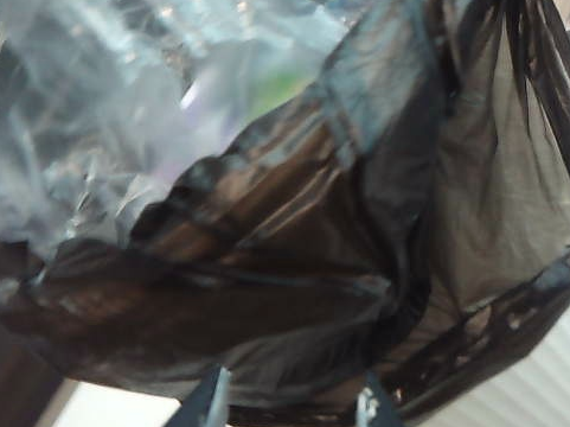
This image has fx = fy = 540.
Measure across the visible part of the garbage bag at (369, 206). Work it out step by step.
Physical size ≈ 16.6 cm
Endpoints: (146, 391), (568, 42)
Apparent size = √((568 − 146)² + (391 − 42)²) = 548 px
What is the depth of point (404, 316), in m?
0.16
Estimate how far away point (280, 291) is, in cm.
13.0
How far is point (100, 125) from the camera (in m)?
0.17
